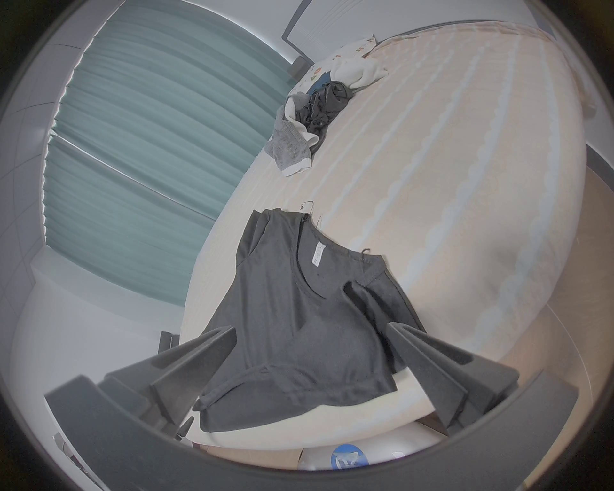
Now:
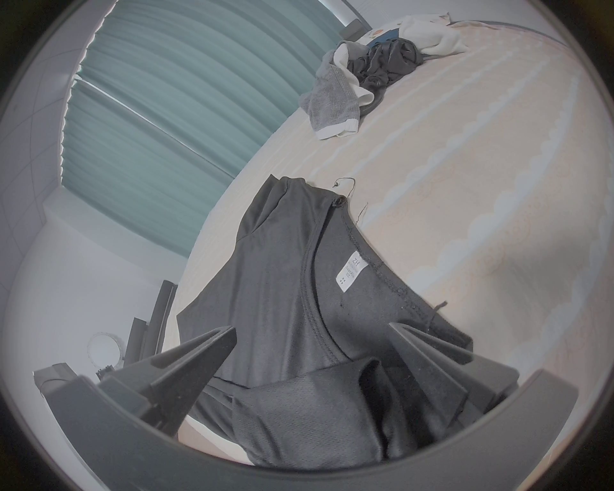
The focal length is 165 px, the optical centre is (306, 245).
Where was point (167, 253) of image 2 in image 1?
[160, 304]
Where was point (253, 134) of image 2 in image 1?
[225, 176]
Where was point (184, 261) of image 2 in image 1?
[180, 308]
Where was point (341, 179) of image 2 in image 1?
[304, 203]
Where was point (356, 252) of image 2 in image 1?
[319, 242]
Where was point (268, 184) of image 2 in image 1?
[254, 218]
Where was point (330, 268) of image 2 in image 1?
[308, 258]
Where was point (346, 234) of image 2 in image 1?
[312, 234]
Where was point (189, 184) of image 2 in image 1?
[173, 232]
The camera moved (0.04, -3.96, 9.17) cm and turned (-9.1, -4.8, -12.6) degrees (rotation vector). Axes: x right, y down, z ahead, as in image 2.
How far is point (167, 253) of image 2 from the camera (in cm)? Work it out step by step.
Same point in image 1: (160, 304)
Lens distortion: too large to triangulate
Estimated depth ≈ 200.3 cm
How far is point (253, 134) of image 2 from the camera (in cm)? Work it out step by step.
Same point in image 1: (225, 176)
Lens distortion: too large to triangulate
Estimated depth ≈ 128.8 cm
